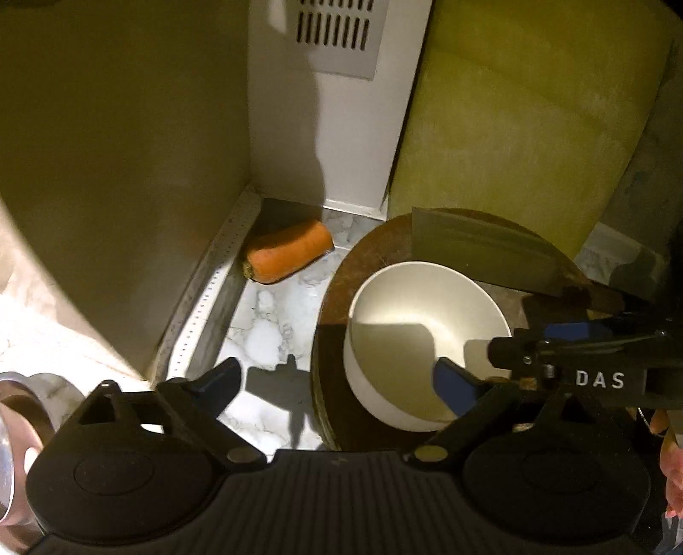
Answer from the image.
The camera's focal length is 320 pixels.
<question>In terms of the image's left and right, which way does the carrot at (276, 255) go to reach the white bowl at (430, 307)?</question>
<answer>right</answer>
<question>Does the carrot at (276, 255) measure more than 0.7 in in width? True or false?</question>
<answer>true</answer>
